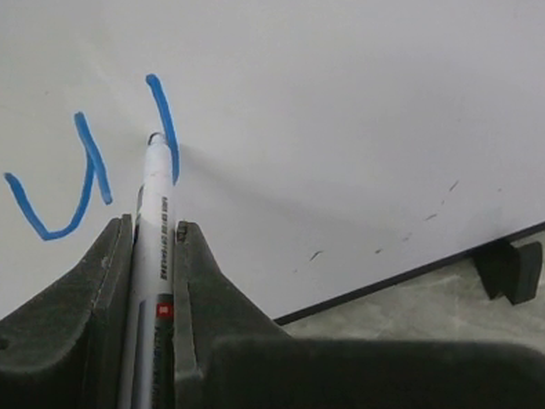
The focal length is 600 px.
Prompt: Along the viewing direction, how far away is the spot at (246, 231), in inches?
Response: 9.0 inches

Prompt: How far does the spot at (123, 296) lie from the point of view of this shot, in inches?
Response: 4.4 inches

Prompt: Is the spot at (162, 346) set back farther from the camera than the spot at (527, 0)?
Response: No

